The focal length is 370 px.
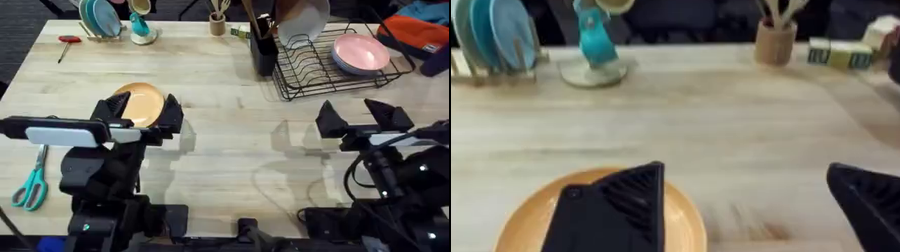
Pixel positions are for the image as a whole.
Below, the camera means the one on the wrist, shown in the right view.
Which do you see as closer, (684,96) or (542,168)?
(542,168)

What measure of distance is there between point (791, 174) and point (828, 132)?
0.090 meters

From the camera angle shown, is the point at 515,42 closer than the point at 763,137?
No

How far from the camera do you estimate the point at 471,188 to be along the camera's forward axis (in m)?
0.365

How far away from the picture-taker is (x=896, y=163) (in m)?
0.407

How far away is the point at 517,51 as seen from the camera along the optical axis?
1.770 ft

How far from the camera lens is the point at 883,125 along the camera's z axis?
1.493 feet

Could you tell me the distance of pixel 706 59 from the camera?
570 mm

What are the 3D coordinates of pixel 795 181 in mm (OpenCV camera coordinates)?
(123, 57, 383)

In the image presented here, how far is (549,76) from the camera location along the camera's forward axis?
1.729 ft

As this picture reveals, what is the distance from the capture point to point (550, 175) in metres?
0.381

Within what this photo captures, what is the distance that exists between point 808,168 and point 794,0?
0.310m

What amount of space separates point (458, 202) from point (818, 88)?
1.491ft

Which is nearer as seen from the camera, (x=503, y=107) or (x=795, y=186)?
(x=795, y=186)

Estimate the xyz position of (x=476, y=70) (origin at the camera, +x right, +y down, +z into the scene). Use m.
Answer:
(-0.284, -0.079, 0.525)

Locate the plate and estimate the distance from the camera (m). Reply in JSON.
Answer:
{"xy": [520, 248], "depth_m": 0.315}

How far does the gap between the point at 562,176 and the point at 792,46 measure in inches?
16.89

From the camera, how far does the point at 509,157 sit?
40.1cm
